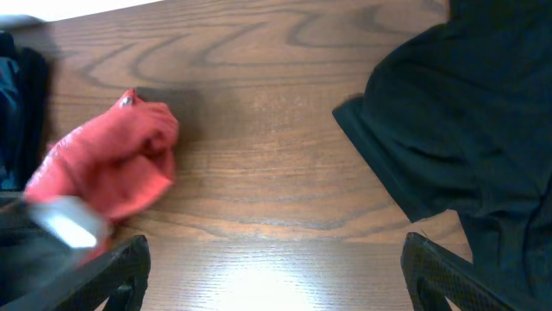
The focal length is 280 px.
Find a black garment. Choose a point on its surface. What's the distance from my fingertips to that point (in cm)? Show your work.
Where the fingertips would meet: at (272, 257), depth ≈ 9.5 cm
Black garment: at (23, 69), depth ≈ 41.1 cm
Ahead = object depth - fingertip depth = 41.1 - 9.5 = 31.6 cm
Right of the fingertips ≈ -37.0 cm
Down from the fingertips ≈ -16.0 cm
Total distance = sqrt(ahead^2 + right^2 + down^2) = sqrt(31.6^2 + (-37.0)^2 + (-16.0)^2) = 51.2 cm
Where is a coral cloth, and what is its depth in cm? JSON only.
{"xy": [108, 165], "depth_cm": 26.5}
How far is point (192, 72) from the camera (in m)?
0.397
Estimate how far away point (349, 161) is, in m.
0.331
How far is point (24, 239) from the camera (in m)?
0.178
